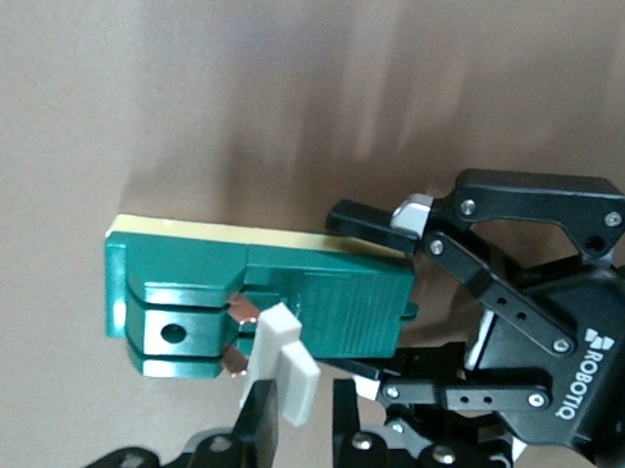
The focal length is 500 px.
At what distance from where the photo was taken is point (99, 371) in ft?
0.759

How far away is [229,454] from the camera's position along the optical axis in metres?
0.112

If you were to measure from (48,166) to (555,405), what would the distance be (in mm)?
213

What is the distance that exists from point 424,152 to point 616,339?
0.099m

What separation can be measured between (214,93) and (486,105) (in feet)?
0.351

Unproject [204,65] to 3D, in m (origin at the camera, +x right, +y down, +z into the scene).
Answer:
(-0.039, -0.061, 0.180)

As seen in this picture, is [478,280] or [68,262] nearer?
[478,280]

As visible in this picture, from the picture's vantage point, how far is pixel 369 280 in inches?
7.53

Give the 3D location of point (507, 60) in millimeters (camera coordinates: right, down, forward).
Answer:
(77, -68, 188)

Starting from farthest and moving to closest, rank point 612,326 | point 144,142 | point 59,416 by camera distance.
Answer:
point 59,416, point 144,142, point 612,326

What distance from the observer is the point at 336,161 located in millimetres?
199

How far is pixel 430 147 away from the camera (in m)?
0.201

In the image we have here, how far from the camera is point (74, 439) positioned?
0.808 feet

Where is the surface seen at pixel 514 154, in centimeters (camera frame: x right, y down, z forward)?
(8.6, -3.4, 20.5)

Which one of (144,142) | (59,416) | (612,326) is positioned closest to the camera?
(612,326)

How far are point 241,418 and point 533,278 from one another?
118 millimetres

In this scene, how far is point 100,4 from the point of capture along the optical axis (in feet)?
0.553

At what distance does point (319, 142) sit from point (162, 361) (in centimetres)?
10.0

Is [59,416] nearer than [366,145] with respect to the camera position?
No

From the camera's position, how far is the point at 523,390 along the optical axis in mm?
182

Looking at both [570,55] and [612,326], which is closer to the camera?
[612,326]

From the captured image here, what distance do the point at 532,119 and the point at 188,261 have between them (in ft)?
0.486

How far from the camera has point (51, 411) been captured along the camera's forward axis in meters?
0.238
